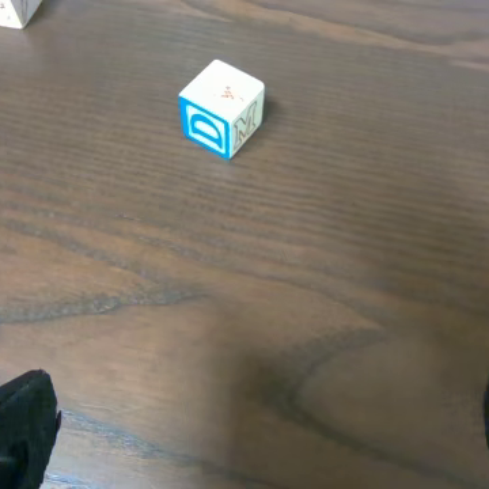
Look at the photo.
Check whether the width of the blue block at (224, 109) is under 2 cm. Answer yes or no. No.
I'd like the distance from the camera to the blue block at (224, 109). 20.4 cm.
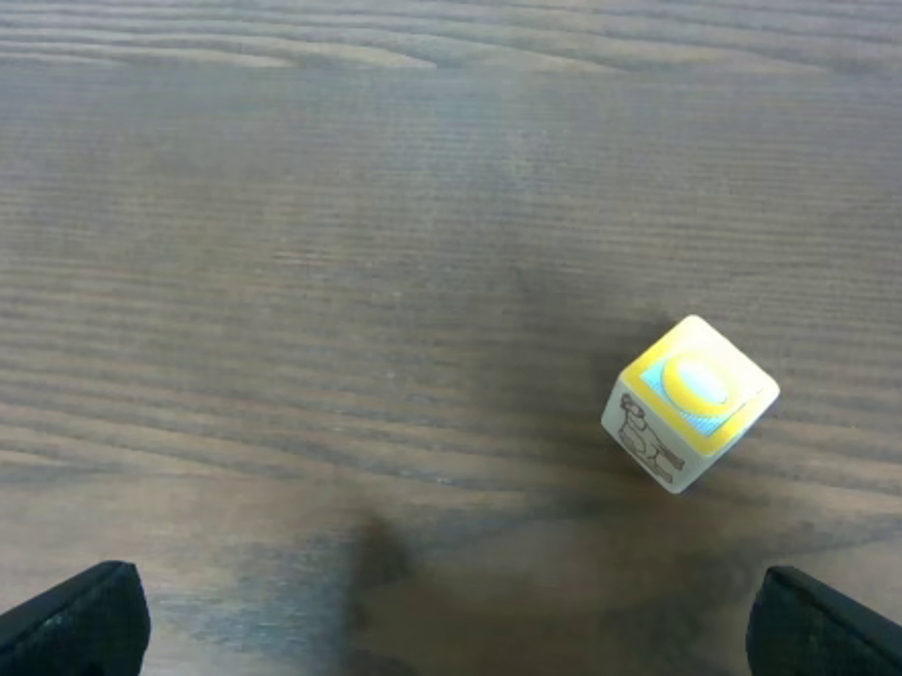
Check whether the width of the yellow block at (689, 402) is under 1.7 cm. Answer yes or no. No.
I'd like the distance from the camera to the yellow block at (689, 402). 16.3 cm.
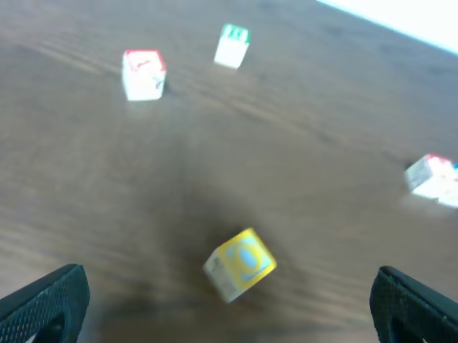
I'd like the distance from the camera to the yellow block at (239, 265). 18.9 cm.
